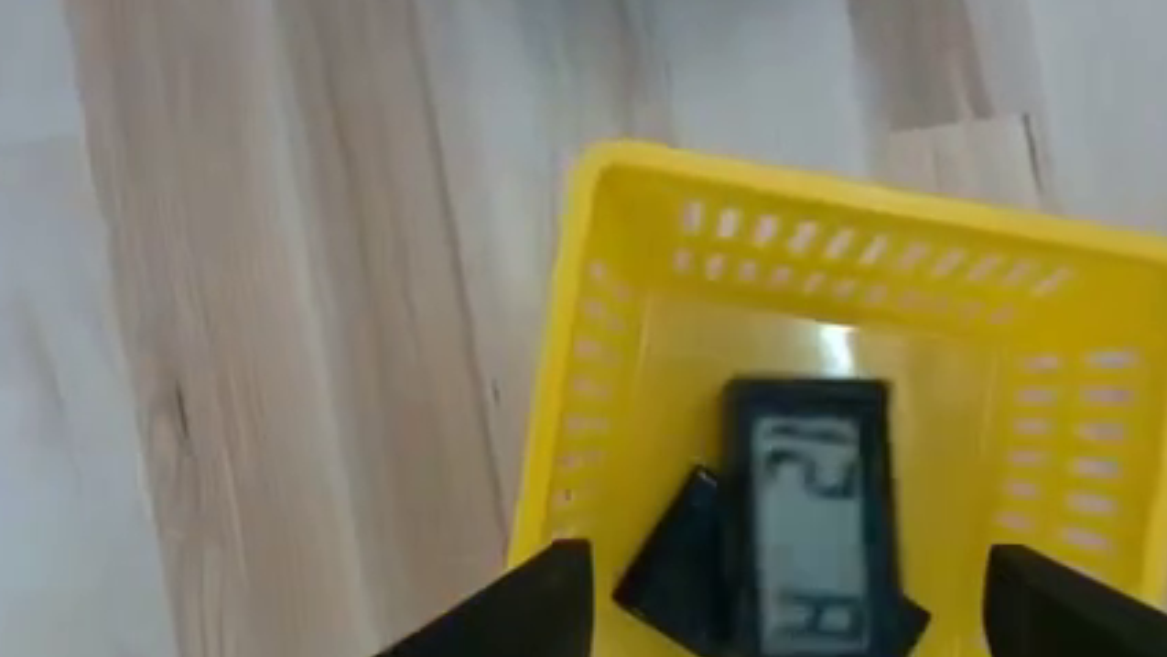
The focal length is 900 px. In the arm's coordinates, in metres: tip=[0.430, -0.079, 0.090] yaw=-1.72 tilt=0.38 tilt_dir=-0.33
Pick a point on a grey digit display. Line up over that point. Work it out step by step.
Grey digit display: pixel (811, 578)
Going straight down, the gripper lands at: (735, 530)
Error right in the picture ≈ 0.016 m
Error up in the picture ≈ -0.010 m
Picture right, in the arm's axes = (cos(yaw), sin(yaw)) = (cos(-1.72), sin(-1.72)) = (-0.149, -0.989)
Picture up, in the arm's axes = (-sin(yaw), cos(yaw)) = (0.989, -0.149)
Move = error right × picture right + error up × picture up = 0.016 × (-0.149, -0.989) + (-0.010) × (0.989, -0.149) = (-0.012, -0.014) m
Goal = tip + move = (0.430, -0.079) + (-0.012, -0.014) = (0.418, -0.093) m
Distance to move = √((-0.012)² + (-0.014)²) = 0.018 m
Lined up already (within 0.02 m)? 0.018 < 0.02, so yes
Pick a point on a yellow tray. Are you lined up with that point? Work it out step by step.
Yellow tray: pixel (745, 268)
Going straight down, the gripper lands at: (735, 530)
Error right in the picture ≈ 0.003 m
Error up in the picture ≈ 0.053 m
Picture right, in the arm's axes = (cos(yaw), sin(yaw)) = (cos(-1.72), sin(-1.72)) = (-0.149, -0.989)
Picture up, in the arm's axes = (-sin(yaw), cos(yaw)) = (0.989, -0.149)
Move = error right × picture right + error up × picture up = 0.003 × (-0.149, -0.989) + 0.053 × (0.989, -0.149) = (0.052, -0.011) m
Goal = tip + move = (0.430, -0.079) + (0.052, -0.011) = (0.482, -0.090) m
Distance to move = √(0.052² + (-0.011)²) = 0.053 m
Lined up (within 0.02 m)? 0.053 ≥ 0.02, so no
